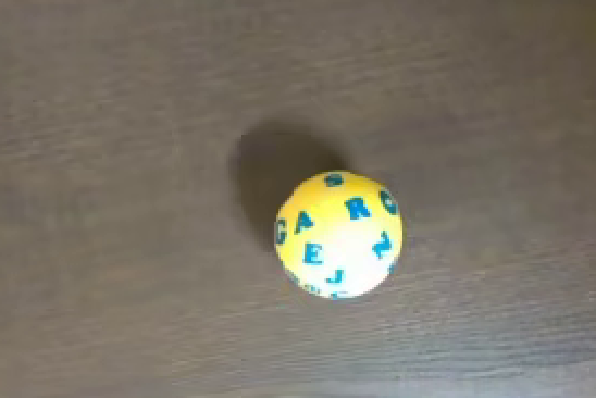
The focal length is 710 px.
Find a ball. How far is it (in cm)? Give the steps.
Pixel: (340, 233)
Endpoints: (338, 170), (338, 299)
Apparent span = 299 - 170 = 129 px
Actual span ≈ 6.4 cm
Distance = focal length × actual span / apparent span = 710 × 6.4 / 129 = 35.2 cm
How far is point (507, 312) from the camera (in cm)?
40.9
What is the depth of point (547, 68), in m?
0.415
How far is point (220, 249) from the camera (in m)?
0.404
